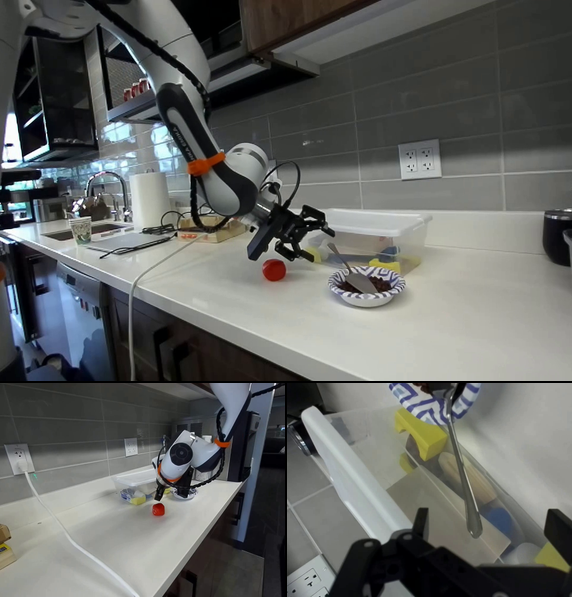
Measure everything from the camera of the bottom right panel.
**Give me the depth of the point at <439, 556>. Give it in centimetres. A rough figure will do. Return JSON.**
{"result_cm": 9}

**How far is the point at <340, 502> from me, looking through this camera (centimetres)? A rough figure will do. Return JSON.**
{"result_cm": 53}

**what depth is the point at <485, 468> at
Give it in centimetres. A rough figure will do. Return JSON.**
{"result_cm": 24}

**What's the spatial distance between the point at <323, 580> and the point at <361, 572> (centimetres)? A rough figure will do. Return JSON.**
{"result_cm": 41}

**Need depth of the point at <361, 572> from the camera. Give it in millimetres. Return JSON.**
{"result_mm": 90}

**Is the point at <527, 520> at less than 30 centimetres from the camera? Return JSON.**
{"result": true}

